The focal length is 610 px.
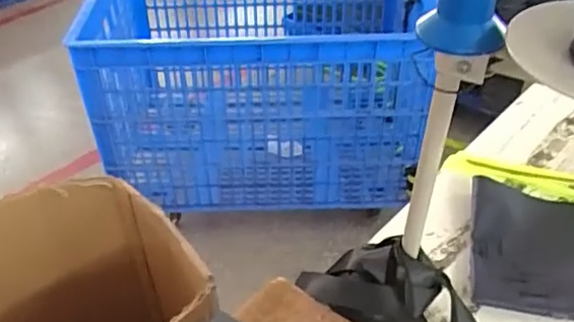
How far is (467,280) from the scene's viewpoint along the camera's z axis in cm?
61.5

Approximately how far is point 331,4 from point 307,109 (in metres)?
0.601

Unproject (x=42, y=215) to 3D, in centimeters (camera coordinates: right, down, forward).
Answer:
(-41.5, 9.3, 102.3)

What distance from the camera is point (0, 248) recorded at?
1.004 metres

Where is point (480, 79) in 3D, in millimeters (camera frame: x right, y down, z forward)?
(127, -54, 412)

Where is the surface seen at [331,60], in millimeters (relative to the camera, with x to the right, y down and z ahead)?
(95, -215, 1322)

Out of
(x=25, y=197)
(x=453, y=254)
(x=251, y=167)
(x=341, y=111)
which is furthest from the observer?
(x=251, y=167)

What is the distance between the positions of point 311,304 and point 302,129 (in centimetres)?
110.1

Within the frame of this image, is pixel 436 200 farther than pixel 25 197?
No

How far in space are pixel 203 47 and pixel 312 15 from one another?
2.831 ft

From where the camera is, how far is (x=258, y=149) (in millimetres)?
1708

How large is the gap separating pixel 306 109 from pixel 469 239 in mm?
945

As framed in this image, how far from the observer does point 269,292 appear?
1.951 ft

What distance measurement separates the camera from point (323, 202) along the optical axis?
5.482 ft

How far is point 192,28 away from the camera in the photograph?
2.367 meters

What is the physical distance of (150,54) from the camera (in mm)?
1395

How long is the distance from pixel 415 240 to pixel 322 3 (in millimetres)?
1600

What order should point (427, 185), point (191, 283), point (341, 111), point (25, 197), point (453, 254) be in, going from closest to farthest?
point (427, 185) < point (453, 254) < point (191, 283) < point (25, 197) < point (341, 111)

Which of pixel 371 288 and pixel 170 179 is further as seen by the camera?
pixel 170 179

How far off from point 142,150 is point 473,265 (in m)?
1.437

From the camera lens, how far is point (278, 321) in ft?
1.865

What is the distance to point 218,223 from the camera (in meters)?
1.978

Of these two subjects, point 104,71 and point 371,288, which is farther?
point 104,71
